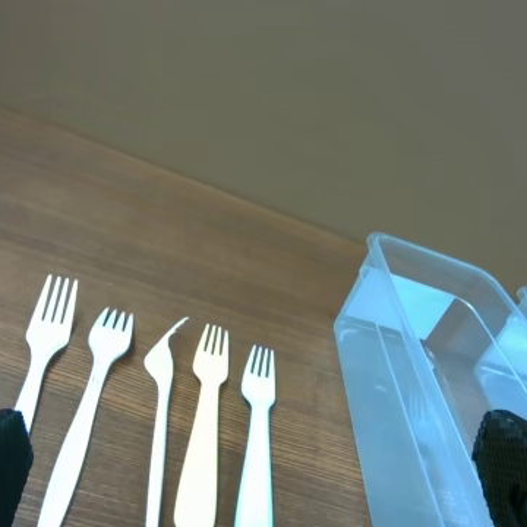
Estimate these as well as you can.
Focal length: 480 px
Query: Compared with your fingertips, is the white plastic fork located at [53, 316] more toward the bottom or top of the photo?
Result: Top.
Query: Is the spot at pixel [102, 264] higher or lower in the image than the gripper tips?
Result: Higher.
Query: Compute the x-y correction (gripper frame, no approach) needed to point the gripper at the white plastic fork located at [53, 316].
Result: 5.6 in to the left; 4.2 in down.
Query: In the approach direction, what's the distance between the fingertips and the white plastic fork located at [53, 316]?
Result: 8.4 in.
